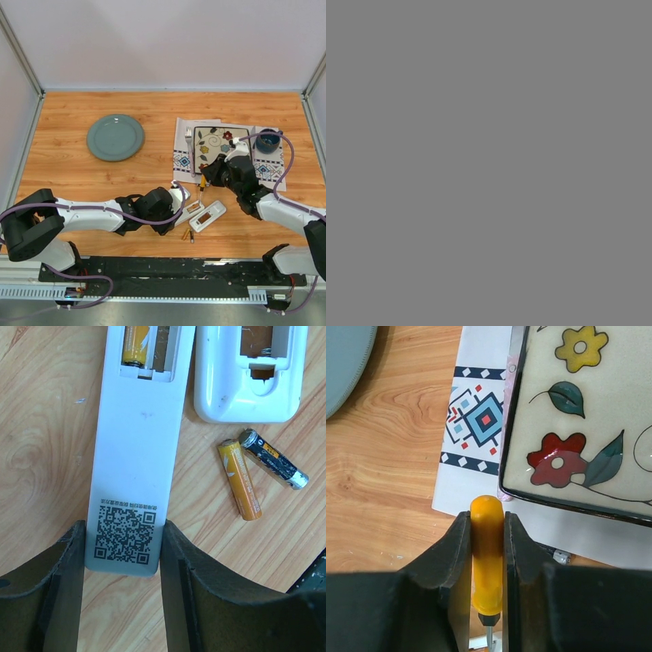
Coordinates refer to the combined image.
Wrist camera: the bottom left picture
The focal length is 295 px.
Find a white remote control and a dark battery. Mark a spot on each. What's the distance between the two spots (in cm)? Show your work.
White remote control: pixel (139, 448), depth ≈ 12.3 cm
Dark battery: pixel (273, 458), depth ≈ 14.8 cm
Offset in the image plane ≈ 6.9 cm
Depth offset = 14.8 - 12.3 = 2.5 cm
Total distance = sqrt(offset in the image plane^2 + depth offset^2) = sqrt(6.9^2 + 2.5^2) = 7.3 cm
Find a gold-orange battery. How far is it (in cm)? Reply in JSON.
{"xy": [239, 480], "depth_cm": 14.9}
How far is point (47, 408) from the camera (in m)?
0.139
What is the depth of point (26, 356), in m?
0.134
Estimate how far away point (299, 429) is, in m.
0.155
